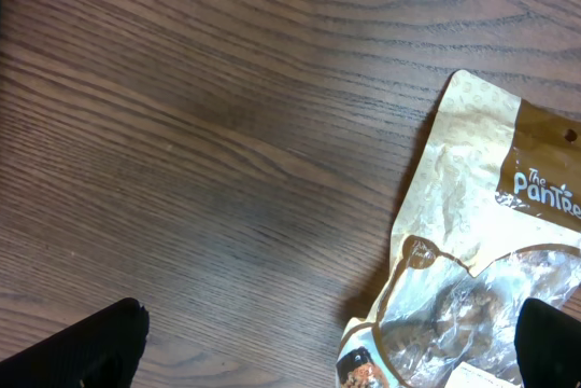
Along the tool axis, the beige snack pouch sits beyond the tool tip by 103 mm.
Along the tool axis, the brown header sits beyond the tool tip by 113 mm.
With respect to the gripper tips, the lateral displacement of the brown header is 133 mm right.
